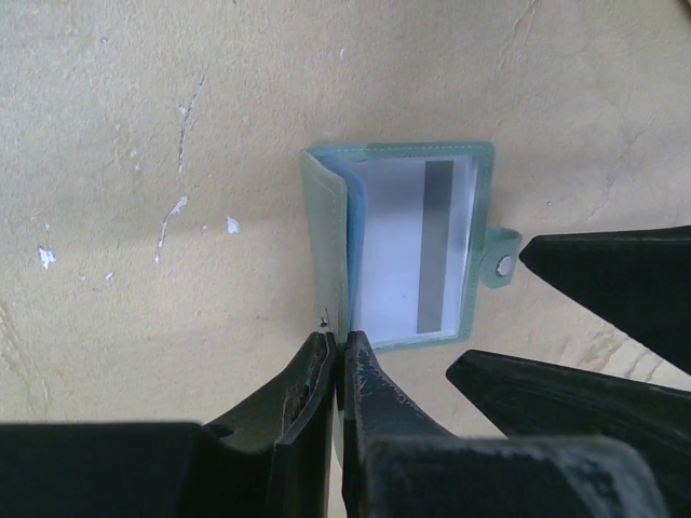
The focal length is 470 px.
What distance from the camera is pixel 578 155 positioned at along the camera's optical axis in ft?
0.724

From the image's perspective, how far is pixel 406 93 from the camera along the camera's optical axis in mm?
191

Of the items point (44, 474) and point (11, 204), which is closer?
point (44, 474)

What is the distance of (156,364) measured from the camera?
21.1cm

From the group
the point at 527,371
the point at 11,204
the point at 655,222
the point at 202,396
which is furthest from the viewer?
the point at 655,222

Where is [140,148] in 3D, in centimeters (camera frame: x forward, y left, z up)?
(17.6, 7.6, 4.1)

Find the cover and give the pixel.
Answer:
(325, 250)

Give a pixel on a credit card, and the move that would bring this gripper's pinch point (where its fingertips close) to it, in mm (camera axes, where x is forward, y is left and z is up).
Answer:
(408, 243), offset (66, -31, 34)

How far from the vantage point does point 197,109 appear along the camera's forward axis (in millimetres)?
175

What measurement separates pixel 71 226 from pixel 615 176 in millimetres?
249

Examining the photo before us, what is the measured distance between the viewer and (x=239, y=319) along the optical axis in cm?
21.2

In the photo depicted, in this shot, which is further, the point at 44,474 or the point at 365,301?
the point at 365,301

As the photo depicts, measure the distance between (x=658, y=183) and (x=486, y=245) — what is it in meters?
0.104

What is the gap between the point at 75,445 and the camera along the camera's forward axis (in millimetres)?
32

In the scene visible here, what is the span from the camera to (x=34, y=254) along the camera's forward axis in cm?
18.1

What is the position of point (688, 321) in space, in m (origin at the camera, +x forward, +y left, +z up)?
(0.139, -0.107, -0.019)

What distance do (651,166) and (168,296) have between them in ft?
0.804

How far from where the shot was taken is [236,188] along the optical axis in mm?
190

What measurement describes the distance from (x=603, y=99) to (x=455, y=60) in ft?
0.260
